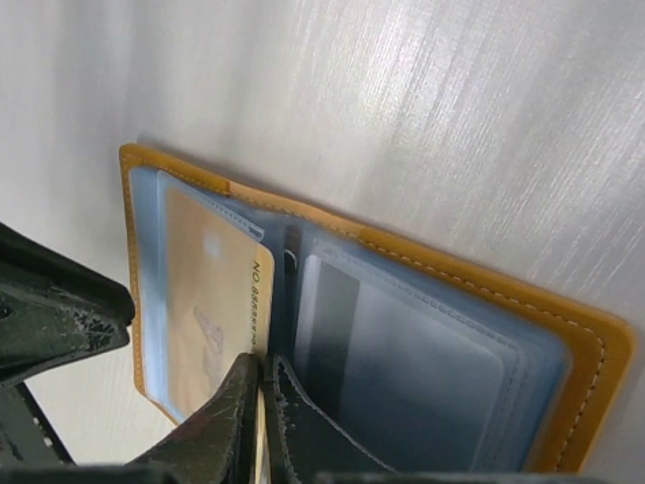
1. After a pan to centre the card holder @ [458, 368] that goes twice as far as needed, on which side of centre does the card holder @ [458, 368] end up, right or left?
left
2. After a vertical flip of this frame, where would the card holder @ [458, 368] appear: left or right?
right
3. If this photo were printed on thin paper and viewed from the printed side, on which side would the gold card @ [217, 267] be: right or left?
left
